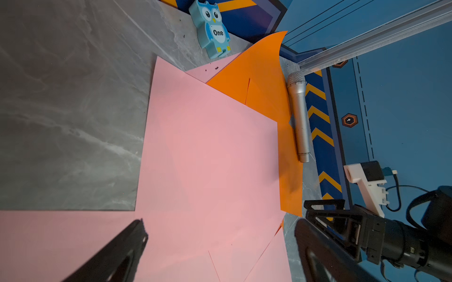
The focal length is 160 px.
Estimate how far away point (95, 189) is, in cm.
13.2
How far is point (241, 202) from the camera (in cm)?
26.0
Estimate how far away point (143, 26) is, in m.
0.17
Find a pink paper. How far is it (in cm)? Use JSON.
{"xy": [203, 72], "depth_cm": 23.1}
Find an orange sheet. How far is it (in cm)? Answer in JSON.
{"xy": [252, 80], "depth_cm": 32.1}
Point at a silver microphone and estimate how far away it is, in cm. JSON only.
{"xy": [295, 79], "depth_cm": 41.9}
